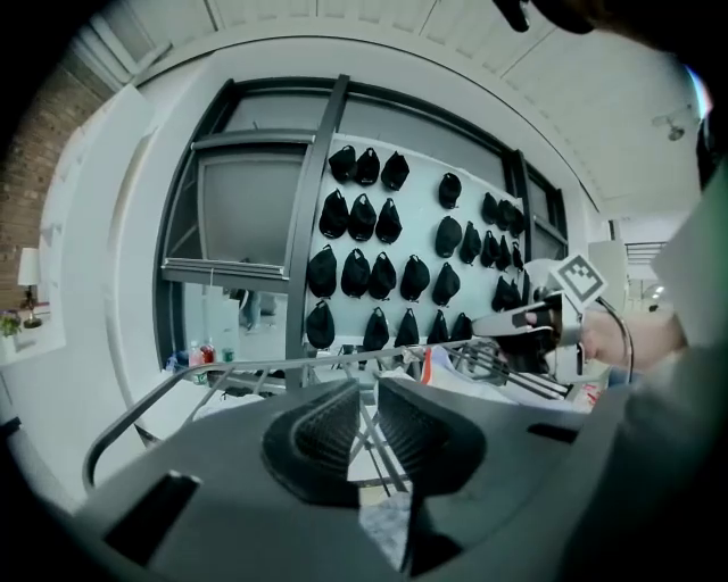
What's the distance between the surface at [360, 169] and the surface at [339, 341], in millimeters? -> 985 mm
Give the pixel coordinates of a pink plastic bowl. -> not found
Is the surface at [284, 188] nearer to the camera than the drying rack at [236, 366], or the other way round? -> the drying rack at [236, 366]
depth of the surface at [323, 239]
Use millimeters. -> 887 mm
